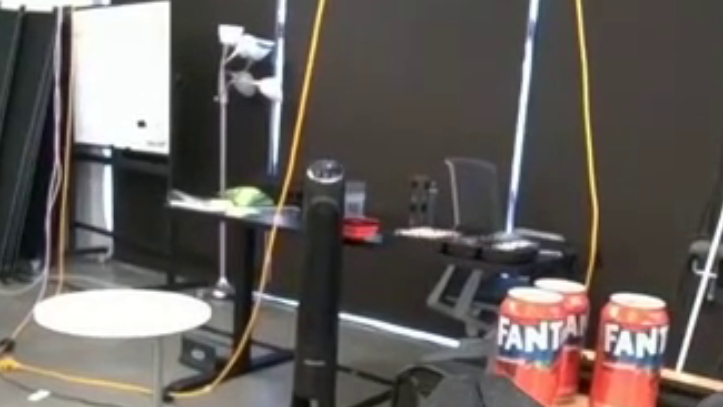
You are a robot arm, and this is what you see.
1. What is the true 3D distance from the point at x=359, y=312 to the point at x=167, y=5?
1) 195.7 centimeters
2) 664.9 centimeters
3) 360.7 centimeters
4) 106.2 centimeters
1)
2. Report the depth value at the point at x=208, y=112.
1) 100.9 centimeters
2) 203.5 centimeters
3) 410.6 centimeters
3)
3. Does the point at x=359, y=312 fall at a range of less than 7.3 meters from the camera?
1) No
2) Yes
2)
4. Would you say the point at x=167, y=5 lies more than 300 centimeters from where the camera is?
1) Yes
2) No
1)
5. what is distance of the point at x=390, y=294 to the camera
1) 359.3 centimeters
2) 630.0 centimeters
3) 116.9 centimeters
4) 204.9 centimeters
1)
